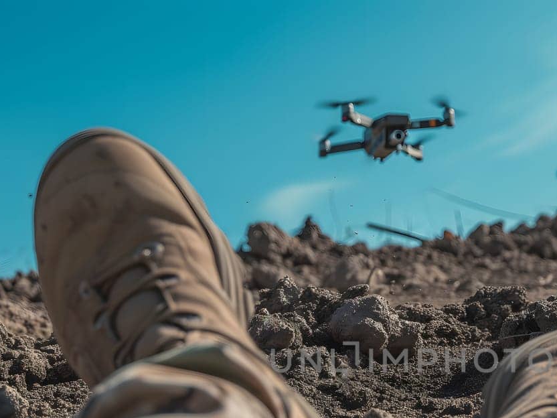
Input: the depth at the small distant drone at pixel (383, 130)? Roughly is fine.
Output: Close to 217cm.
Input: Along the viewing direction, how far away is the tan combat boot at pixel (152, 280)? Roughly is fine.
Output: Maybe 70cm.
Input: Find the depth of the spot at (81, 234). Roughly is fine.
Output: Around 75cm.
